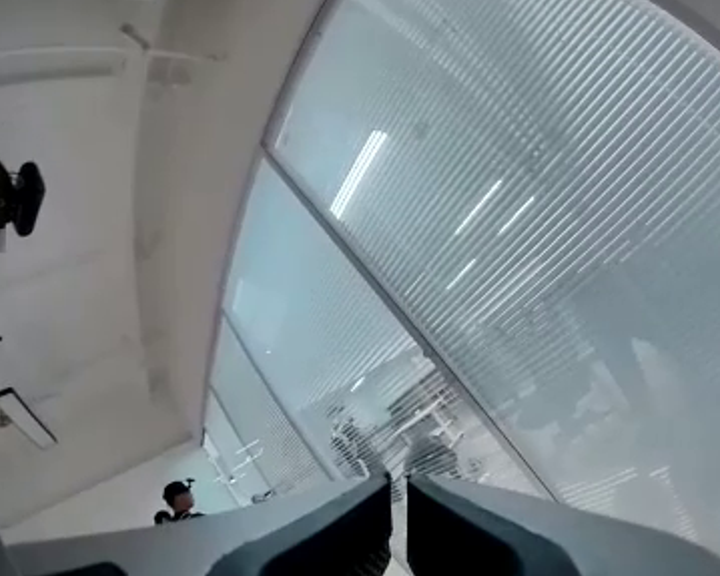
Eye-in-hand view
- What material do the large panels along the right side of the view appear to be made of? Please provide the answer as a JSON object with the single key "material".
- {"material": "glass"}
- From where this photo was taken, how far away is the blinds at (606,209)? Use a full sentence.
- Along the camera's viewing axis, the blinds at (606,209) is 47.3 cm out.
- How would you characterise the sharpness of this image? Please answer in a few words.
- Somewhat soft and blurry.
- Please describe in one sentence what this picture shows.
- The picture shows a tilted view of an indoor space with a pale ceiling, large glass panels with blinds and reflections, a person in a dark cap at the lower left, and the dark tips of a gripper at the bottom edge.
